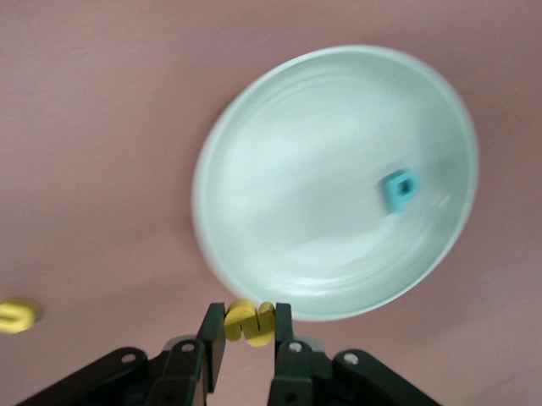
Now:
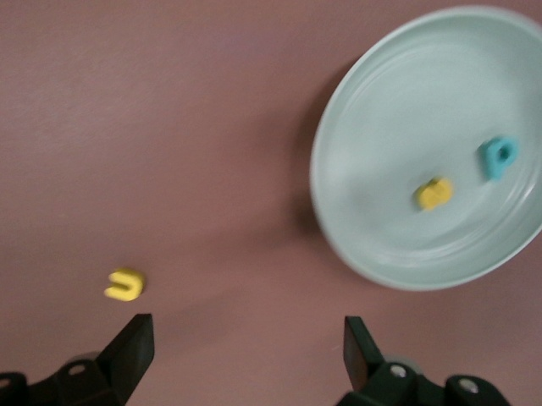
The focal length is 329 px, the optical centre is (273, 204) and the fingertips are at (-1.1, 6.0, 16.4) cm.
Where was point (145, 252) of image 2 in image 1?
[35, 282]
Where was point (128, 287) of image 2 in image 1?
[17, 319]
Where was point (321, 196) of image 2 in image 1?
[207, 219]
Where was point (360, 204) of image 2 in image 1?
[255, 231]
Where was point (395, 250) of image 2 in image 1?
[300, 279]
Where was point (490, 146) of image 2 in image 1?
[391, 180]
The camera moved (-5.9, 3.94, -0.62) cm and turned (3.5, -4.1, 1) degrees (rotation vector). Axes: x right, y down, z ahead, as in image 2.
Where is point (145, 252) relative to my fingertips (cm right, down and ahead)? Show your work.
In image 1: (35, 282)
Lens distortion: small
With the camera's turn undone = (35, 282) rotated by (-3.5, 4.1, -1) degrees = (67, 303)
Parallax in x = 67 − 145 = -78 px
Pixels from centre = 67 − 273 = -206 px
Depth = (focal length × move right − pixels from centre × move ahead) / parallax = (329 × (-5.9) − (-206) × (-0.62)) / (-78) = (-1941.1 − 127.72) / (-78) = -2068.82 / (-78) = 26.5 cm
Right of the camera = (x − centre x) × depth / focal length = (145 − 273) × 26.5 / 329 = -10.3 cm
Down from the camera = (y − centre y) × depth / focal length = (252 − 204) × 26.5 / 329 = 3.9 cm
Offset = (right, down, depth) − fingertips = (-10.3, 3.9, 26.5) − (-1.1, 6.0, 16.4) = (-9.2, -2.1, 10.1) cm
If I closed now, would that point be between the fingertips? no
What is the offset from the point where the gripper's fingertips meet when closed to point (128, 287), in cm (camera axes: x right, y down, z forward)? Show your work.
In image 1: (17, 319)
Lens distortion: small
With the camera's turn undone = (17, 319) rotated by (-3.5, 4.1, -1) degrees = (50, 340)
Parallax in x = 50 − 128 = -78 px
Pixels from centre = 50 − 273 = -223 px
Depth = (focal length × move right − pixels from centre × move ahead) / parallax = (329 × (-5.9) − (-223) × (-0.62)) / (-78) = (-1941.1 − 138.26) / (-78) = -2079.36 / (-78) = 26.7 cm
Right of the camera = (x − centre x) × depth / focal length = (128 − 273) × 26.7 / 329 = -11.8 cm
Down from the camera = (y − centre y) × depth / focal length = (287 − 204) × 26.7 / 329 = 6.7 cm
Offset = (right, down, depth) − fingertips = (-11.8, 6.7, 26.7) − (-1.1, 6.0, 16.4) = (-10.7, 0.7, 10.3) cm
If I closed now, would that point be between the fingertips? no
